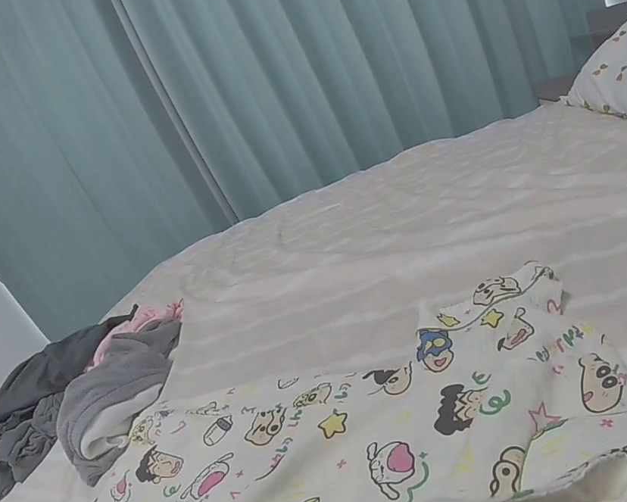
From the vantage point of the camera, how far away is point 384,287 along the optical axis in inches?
19.19

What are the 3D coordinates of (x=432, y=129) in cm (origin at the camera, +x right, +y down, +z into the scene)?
(44.0, -47.6, 146.1)

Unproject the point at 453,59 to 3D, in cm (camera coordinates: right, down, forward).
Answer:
(48.1, -72.2, 134.4)

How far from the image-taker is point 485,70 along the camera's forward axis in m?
1.334

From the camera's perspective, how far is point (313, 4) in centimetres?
136.5

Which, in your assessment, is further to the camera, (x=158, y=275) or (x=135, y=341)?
(x=158, y=275)

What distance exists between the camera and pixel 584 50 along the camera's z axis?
3.913ft

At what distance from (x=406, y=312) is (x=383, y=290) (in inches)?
2.75

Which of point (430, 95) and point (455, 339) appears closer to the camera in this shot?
point (455, 339)

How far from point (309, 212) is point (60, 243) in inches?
64.50

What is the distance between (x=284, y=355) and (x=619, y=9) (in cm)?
144.4

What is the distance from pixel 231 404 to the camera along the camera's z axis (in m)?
0.412

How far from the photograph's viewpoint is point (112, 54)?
61.46 inches

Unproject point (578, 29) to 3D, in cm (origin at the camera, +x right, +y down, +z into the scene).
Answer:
(94.5, -90.0, 121.2)

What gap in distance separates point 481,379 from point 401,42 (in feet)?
4.605

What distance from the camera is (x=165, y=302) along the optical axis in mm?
1011

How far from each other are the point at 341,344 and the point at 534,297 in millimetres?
214

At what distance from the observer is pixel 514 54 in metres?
1.310

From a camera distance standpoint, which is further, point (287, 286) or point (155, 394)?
point (287, 286)

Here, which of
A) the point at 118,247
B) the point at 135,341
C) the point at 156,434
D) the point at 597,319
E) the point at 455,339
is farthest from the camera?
the point at 118,247

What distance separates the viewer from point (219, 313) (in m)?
0.720

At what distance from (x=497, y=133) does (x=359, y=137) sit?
0.646 metres

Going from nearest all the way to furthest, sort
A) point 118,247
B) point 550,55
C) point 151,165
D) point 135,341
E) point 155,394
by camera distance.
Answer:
point 155,394
point 135,341
point 550,55
point 151,165
point 118,247
